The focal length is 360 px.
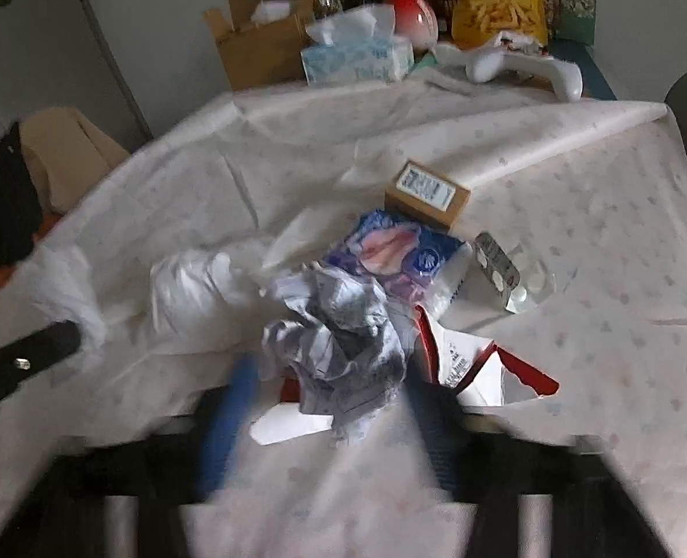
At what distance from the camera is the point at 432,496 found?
0.129m

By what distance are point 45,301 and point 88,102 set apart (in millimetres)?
1716

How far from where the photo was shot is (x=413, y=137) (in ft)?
0.910

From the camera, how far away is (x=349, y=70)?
0.411 meters

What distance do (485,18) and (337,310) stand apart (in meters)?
0.639

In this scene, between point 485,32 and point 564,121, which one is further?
point 485,32

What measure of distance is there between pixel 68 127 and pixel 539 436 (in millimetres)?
761

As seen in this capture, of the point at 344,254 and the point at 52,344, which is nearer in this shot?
the point at 52,344

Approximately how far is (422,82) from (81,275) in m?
0.420

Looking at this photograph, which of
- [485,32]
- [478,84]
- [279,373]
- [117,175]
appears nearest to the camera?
[279,373]

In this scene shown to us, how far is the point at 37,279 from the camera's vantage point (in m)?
0.126

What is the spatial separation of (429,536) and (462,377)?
73 mm

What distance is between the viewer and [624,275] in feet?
0.566

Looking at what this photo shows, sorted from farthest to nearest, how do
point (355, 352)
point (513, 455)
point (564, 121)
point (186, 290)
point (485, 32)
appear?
point (485, 32), point (564, 121), point (186, 290), point (355, 352), point (513, 455)

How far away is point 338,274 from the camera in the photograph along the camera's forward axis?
14.8 cm

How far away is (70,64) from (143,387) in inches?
68.59

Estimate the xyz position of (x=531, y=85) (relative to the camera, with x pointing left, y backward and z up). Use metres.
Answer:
(-0.236, -0.348, 0.235)

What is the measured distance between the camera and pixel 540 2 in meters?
0.419

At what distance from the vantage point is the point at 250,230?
26.5 cm

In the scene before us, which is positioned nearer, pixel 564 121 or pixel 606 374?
pixel 606 374

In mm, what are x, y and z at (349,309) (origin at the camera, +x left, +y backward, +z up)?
(-2, -135, -12)

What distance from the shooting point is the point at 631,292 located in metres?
0.164

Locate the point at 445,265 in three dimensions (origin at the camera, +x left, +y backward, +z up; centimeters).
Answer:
(-5.6, -19.0, 0.7)
